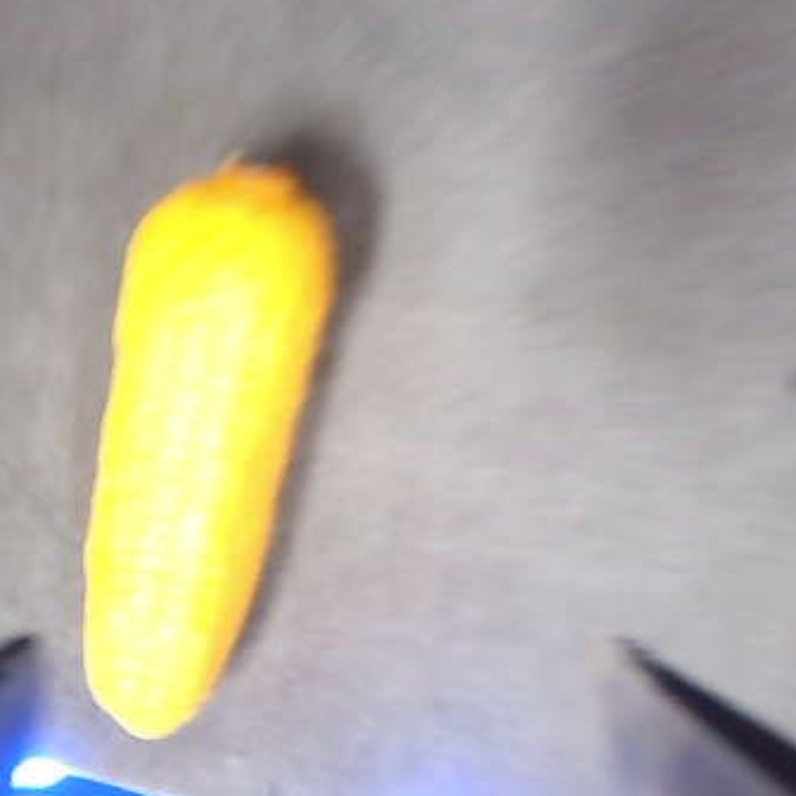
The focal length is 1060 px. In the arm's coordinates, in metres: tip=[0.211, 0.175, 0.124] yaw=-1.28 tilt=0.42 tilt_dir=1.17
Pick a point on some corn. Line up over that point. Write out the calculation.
Corn: pixel (204, 448)
Where the gripper would land: (504, 515)
Gap right in the picture ≈ -0.059 m
Gap up in the picture ≈ 0.017 m
Picture right, in the arm's axes = (cos(yaw), sin(yaw)) = (cos(-1.28), sin(-1.28)) = (0.287, -0.958)
Picture up, in the arm's axes = (-sin(yaw), cos(yaw)) = (0.958, 0.287)
Move = gap right × picture right + gap up × picture up = -0.059 × (0.287, -0.958) + 0.017 × (0.958, 0.287) = (-0.001, 0.061) m
Target = tip + move = (0.211, 0.175) + (-0.001, 0.061) = (0.210, 0.236) m
Distance to move = √((-0.001)² + 0.061²) = 0.061 m
Already lined up (within 0.02 m)? 0.061 ≥ 0.02, so no
